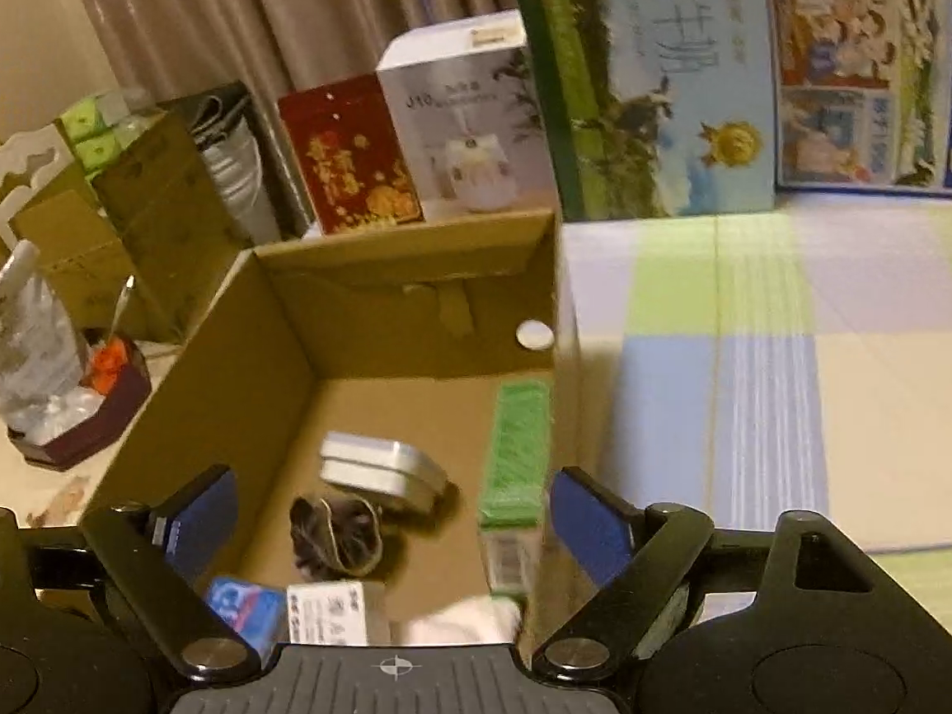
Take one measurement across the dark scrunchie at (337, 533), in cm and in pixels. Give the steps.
Real span ~ 5.2 cm
Opposite edges: (291, 539), (382, 535)
Span in pixels = sqrt((382 - 291)**2 + (539 - 535)**2) = 91 px
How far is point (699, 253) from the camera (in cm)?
47.2
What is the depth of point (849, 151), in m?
0.435
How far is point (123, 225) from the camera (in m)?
1.071
